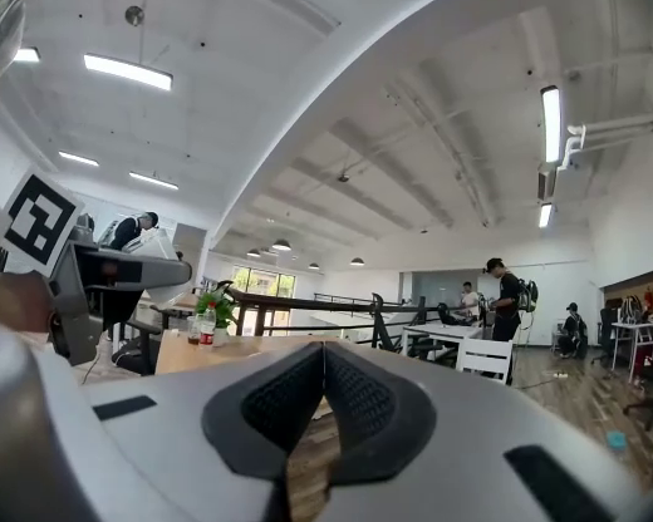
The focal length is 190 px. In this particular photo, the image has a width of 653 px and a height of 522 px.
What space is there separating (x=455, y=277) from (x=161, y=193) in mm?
9467

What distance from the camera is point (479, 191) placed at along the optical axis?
327.8 cm

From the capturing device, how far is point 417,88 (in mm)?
1602

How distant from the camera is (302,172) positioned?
397.7 centimetres

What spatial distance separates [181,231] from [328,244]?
5.88 metres

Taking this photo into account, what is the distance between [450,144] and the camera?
2349 millimetres

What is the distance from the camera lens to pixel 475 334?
2102 mm

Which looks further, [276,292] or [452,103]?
[276,292]

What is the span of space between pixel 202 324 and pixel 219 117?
3615 mm

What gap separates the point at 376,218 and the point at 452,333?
477.5 centimetres

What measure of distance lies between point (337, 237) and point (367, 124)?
567.1 centimetres

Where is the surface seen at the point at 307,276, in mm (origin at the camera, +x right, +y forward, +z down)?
(-834, 8108, 681)

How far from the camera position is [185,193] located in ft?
14.48

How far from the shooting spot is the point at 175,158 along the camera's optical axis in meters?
3.63

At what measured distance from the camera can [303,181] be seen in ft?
14.78

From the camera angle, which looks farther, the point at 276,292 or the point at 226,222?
the point at 276,292

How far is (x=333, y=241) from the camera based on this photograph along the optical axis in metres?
8.51

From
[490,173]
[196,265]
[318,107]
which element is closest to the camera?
[318,107]

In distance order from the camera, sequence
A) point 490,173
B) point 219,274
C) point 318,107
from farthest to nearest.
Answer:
1. point 219,274
2. point 490,173
3. point 318,107

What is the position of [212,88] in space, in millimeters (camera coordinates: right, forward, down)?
(-1736, 1975, -2613)

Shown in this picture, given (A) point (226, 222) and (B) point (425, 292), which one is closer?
(A) point (226, 222)

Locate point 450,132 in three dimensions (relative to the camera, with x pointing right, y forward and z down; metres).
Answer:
(1.818, 2.138, -1.856)

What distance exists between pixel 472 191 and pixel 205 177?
671.0 centimetres
